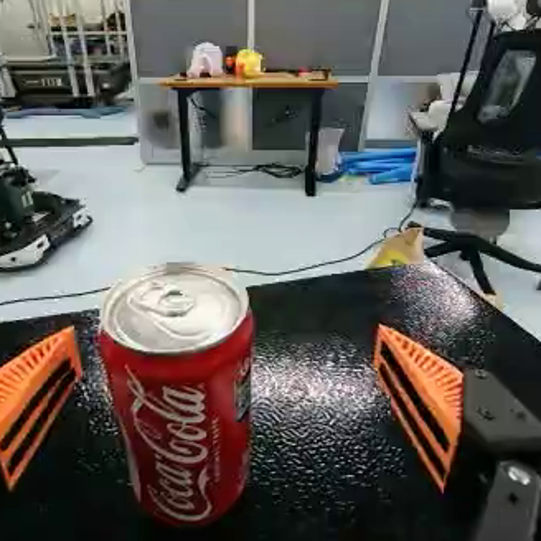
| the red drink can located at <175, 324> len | 11.4 centimeters. |
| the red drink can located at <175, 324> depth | 13.8 centimeters. |
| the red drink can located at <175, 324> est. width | 5.2 centimeters. |
